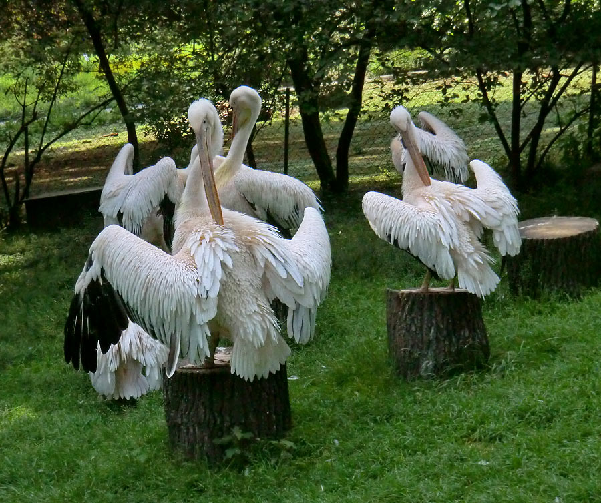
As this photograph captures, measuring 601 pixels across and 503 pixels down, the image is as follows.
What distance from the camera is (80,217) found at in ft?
65.6

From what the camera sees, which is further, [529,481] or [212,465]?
[212,465]

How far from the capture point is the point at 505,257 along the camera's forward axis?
1134 cm

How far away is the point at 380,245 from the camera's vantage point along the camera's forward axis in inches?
578

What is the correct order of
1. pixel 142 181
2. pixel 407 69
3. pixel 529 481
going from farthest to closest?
pixel 407 69
pixel 142 181
pixel 529 481

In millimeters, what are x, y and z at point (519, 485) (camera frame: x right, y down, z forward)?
(896, 956, 6617)

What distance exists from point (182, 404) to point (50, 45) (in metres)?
11.8

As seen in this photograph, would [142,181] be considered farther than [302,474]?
Yes

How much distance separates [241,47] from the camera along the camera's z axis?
1761 cm

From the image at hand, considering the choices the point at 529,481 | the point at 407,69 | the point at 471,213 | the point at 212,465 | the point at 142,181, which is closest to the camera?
the point at 529,481

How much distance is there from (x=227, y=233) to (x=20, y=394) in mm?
3428

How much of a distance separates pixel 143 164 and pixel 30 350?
27.7 ft

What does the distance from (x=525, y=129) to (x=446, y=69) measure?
8.95m

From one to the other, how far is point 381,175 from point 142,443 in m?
13.0

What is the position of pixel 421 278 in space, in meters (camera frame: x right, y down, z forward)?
(0.98, 0.22, 13.10)

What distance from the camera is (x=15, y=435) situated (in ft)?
31.1

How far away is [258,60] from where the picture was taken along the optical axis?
16.8 meters

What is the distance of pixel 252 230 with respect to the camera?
314 inches

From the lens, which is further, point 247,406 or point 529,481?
point 247,406

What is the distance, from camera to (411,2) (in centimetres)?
1309

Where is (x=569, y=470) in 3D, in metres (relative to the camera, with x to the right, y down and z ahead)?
(1.10, 0.90, 6.65)

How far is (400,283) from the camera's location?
13.1 m

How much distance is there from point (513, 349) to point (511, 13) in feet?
19.8
